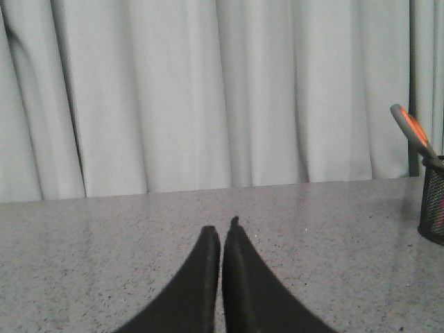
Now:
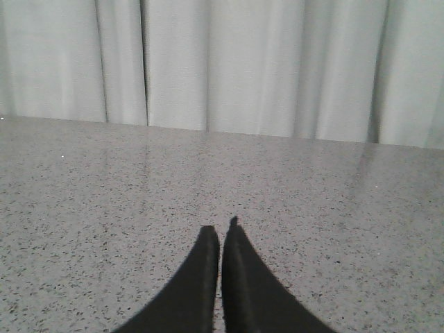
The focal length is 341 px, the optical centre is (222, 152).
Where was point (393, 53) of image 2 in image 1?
[306, 102]
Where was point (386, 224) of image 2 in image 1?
[314, 268]
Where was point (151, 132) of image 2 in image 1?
[89, 204]
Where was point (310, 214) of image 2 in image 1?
hidden
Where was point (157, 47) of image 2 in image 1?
[87, 121]
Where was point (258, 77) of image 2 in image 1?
[190, 136]
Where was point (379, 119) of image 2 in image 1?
[306, 160]
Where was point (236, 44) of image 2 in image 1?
[165, 109]
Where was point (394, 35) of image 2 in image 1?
[304, 86]
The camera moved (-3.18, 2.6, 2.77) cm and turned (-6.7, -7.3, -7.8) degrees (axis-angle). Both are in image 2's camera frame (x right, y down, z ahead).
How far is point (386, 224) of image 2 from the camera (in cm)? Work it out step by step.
Same point in image 1: (314, 268)
Lens distortion: small
With the camera's turn undone = (314, 268) rotated by (6.7, 7.3, 7.8) degrees = (344, 243)
Disparity in x = 344 - 386 = -42 px
Pixels from centre = 344 - 222 = 122 px
Depth = (focal length * move right - pixels from centre * move ahead) / disparity = (341 * (-3.18) - 122 * 2.77) / (-42) = (-1084.38 - 337.94) / (-42) = -1422.32 / (-42) = 33.9 cm
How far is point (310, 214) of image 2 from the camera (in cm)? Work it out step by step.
Same point in image 1: hidden, so can't triangulate
Depth: about 35.5 cm
